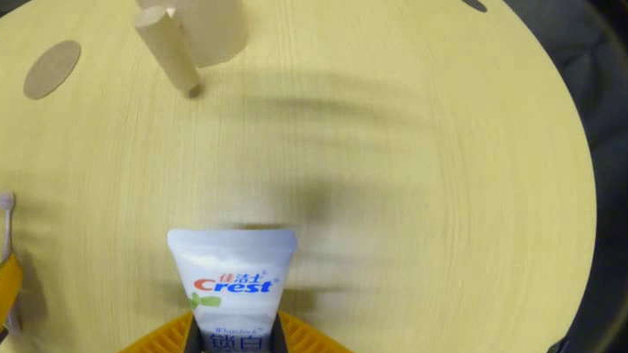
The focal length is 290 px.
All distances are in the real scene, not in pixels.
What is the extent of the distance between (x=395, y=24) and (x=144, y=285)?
0.347 meters

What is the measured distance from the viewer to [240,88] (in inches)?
8.32

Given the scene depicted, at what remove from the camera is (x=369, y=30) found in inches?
9.61

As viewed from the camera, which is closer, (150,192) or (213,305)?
(213,305)

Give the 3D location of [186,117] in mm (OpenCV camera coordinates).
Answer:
(-93, -54, 201)

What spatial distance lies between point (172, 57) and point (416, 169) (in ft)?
0.598

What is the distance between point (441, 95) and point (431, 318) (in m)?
0.199

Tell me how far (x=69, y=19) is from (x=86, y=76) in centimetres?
18.0

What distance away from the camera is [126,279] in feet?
0.532

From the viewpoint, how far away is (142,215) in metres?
0.177

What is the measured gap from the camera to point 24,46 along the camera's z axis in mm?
223

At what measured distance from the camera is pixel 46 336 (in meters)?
0.133

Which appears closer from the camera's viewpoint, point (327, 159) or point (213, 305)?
point (213, 305)

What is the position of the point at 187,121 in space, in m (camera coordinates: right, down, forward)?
(-0.092, -0.050, 0.200)

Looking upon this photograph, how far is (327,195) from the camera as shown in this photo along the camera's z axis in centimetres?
19.3

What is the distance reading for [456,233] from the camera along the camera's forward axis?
19.5 centimetres

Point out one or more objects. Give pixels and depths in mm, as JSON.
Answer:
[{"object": "white toothpaste tube", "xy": [233, 304], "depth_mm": 97}, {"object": "toothbrush", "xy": [7, 243], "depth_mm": 146}, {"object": "desktop", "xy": [417, 163], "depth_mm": 206}, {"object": "cup", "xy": [190, 14], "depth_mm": 150}, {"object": "coaster", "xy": [51, 70], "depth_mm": 210}]
